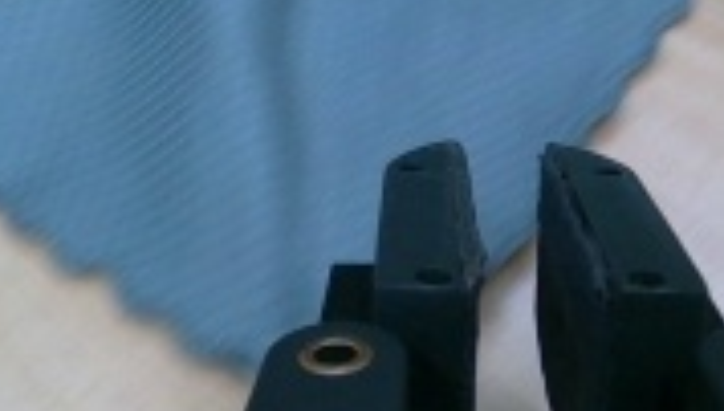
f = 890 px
### Work out which of point (404, 368) and point (307, 185) is closer to the camera.
point (404, 368)

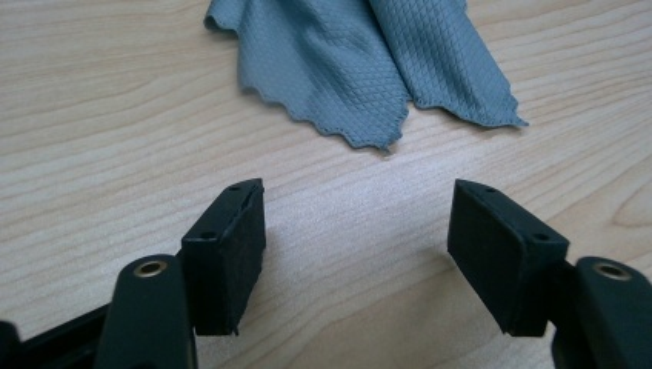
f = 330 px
### Work out which of point (345, 343) and point (545, 146) is closer to the camera.
point (345, 343)

